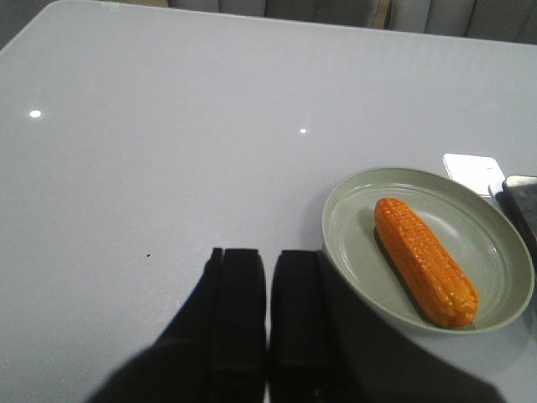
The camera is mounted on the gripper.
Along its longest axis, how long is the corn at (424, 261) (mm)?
131 mm.
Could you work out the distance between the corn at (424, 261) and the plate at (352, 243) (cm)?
7.1 cm.
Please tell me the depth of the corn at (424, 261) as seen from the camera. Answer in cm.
36.1 cm.
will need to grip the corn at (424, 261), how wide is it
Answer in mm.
48 mm.
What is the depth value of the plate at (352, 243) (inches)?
16.1 in.
